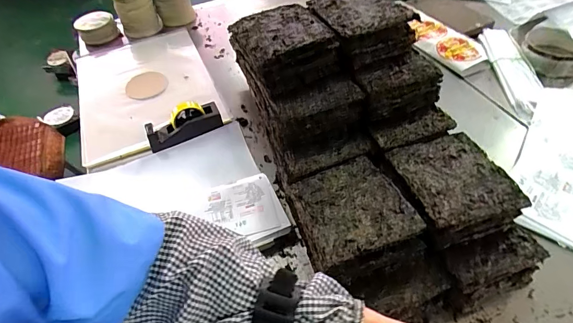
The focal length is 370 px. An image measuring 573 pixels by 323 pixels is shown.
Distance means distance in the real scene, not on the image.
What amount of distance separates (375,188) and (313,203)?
0.381ft

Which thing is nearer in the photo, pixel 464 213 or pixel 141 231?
pixel 141 231

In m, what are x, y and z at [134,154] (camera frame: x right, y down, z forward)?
(-0.416, -0.018, 0.998)

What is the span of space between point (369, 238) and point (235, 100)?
2.105 ft

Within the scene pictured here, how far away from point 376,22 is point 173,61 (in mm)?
723

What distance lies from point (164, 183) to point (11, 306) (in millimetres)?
728

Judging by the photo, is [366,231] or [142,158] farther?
[142,158]

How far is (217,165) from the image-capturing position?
0.950 meters

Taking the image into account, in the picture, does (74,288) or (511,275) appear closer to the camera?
(74,288)

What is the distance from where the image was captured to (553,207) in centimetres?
80.5

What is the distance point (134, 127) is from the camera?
108.7 cm

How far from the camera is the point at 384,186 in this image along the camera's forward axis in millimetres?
688

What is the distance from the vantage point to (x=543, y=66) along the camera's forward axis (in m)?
1.090

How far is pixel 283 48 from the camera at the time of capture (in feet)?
2.458

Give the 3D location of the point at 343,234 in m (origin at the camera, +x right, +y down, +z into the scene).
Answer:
(0.094, 0.123, 0.637)

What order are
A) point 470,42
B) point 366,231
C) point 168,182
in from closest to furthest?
1. point 366,231
2. point 168,182
3. point 470,42

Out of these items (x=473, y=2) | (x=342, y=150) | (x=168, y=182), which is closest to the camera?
(x=342, y=150)

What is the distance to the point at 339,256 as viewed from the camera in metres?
0.609

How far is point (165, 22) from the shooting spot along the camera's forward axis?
4.916 feet

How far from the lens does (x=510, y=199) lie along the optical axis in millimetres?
663

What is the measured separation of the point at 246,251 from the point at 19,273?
0.193 m

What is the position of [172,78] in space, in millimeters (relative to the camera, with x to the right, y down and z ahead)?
(-377, -274, 1203)

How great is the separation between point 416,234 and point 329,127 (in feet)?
0.841
